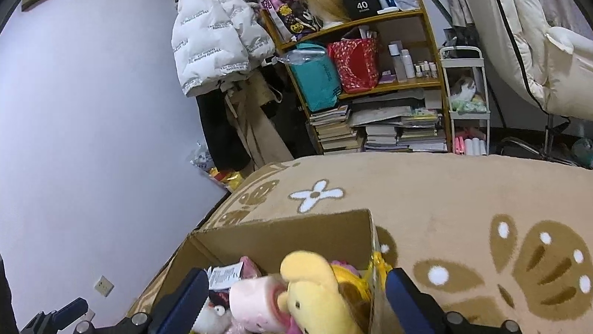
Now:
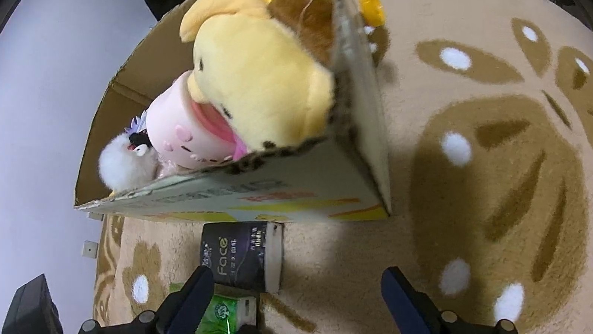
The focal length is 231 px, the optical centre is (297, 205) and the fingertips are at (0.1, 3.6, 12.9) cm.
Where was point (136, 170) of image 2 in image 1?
[215, 324]
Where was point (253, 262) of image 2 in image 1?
out of view
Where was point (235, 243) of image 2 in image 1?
out of view
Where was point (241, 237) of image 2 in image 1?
out of view
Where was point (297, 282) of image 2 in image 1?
out of view
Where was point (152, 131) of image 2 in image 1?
[235, 307]
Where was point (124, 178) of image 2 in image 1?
[207, 328]
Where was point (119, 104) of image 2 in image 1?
[193, 254]
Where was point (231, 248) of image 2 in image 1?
out of view
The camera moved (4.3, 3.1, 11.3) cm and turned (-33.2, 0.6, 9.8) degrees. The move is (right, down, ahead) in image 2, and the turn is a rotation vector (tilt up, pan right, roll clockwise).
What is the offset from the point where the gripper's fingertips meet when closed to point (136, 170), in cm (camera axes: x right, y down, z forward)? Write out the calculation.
In image 1: (215, 324)
Lens distortion: too large to triangulate
Estimated depth ~ 14.3 cm
Right of the camera ~ -12.3 cm
Down from the camera ~ -2.7 cm
From the fingertips = (right, down, depth) - fingertips = (-12.3, -2.7, 14.3) - (0.1, 3.6, 12.9) = (-12.4, -6.3, 1.4) cm
If I closed now, would that point be between the fingertips? no
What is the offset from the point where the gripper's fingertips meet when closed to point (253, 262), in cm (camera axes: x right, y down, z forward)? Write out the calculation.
In image 1: out of view, so can't triangulate
Estimated depth ~ 14.2 cm
Right of the camera = (x - centre x) * depth / focal length = (253 - 297) * 14.2 / 231 = -2.7 cm
Down from the camera = (y - centre y) * depth / focal length = (262 - 205) * 14.2 / 231 = 3.5 cm
From the fingertips = (right, down, depth) - fingertips = (-2.7, 3.5, 14.2) - (0.1, 3.6, 12.9) = (-2.8, -0.1, 1.3) cm
If I closed now, would that point be between the fingertips? maybe
